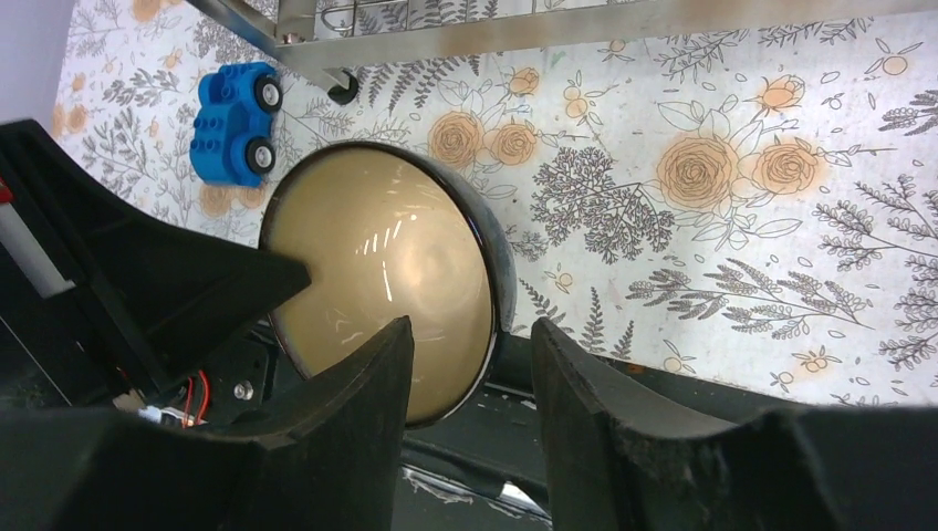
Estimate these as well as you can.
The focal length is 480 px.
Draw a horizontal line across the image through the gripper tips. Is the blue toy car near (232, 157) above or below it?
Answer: Above.
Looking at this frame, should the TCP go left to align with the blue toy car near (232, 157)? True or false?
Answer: True.
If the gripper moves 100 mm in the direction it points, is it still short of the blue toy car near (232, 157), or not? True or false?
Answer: True.
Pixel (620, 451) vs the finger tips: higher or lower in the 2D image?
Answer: Lower.
